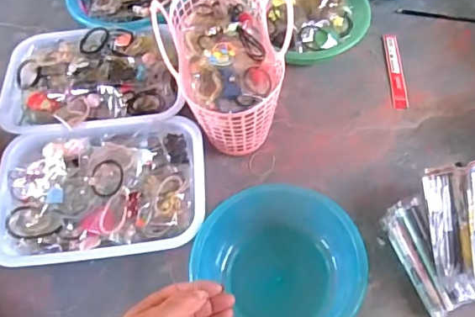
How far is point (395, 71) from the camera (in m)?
0.881
